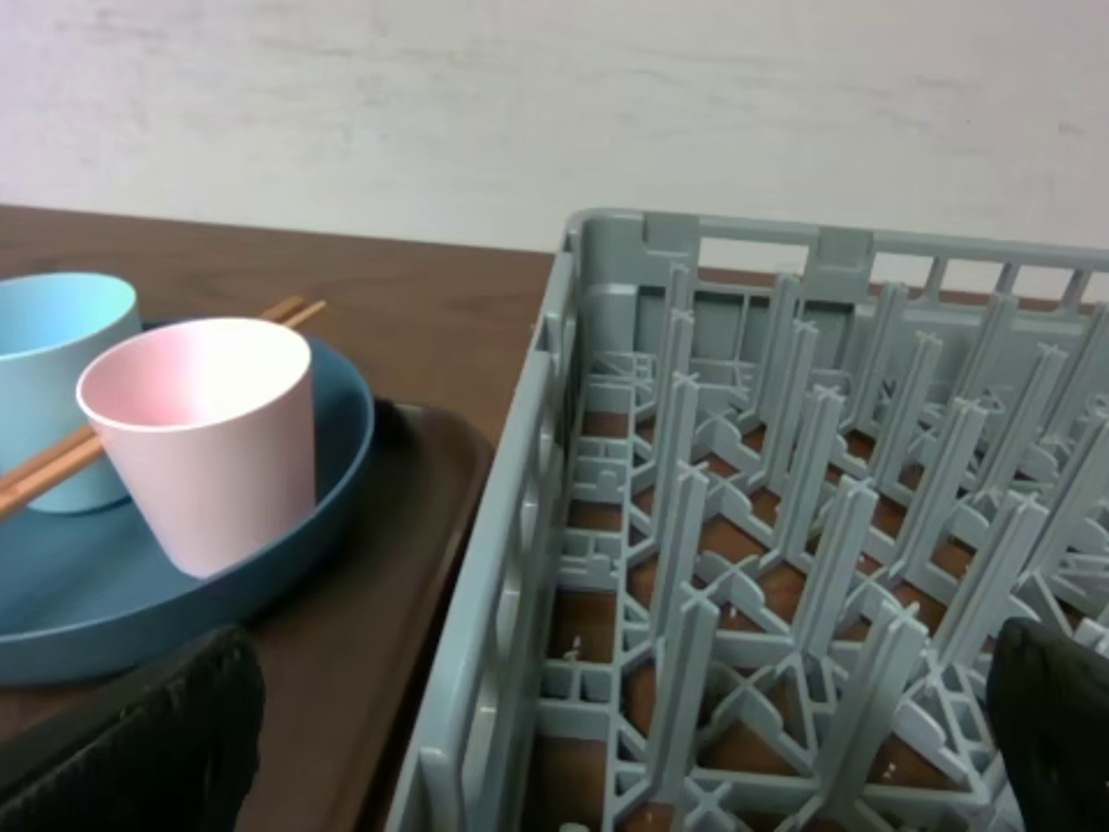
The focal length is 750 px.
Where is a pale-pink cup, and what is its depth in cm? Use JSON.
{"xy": [195, 394], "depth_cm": 29.9}
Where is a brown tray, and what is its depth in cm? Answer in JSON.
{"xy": [345, 636], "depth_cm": 28.0}
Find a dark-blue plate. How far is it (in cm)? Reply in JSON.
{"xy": [56, 599], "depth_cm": 28.2}
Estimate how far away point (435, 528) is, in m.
0.331
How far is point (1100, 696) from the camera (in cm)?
7.5
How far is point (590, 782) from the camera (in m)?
0.238
